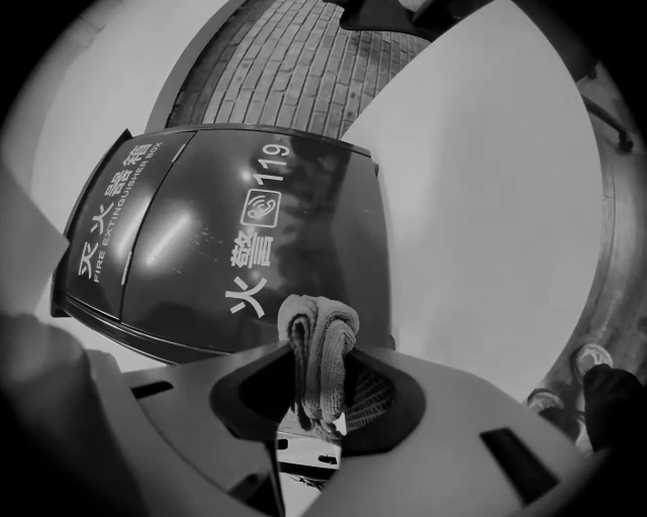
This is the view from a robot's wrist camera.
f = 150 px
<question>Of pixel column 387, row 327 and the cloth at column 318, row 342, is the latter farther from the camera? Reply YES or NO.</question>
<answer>NO</answer>
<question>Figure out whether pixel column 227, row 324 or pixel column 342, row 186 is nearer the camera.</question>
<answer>pixel column 227, row 324</answer>
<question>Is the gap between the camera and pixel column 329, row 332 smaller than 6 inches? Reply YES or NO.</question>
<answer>YES</answer>
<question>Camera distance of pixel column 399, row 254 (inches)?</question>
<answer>7.2 inches</answer>
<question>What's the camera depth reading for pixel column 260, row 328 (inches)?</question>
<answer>4.8 inches</answer>
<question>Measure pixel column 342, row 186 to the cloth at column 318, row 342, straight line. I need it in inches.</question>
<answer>7.1 inches</answer>
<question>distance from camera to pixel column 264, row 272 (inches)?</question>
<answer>5.3 inches</answer>
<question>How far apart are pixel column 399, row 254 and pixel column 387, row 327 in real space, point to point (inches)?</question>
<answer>3.6 inches</answer>
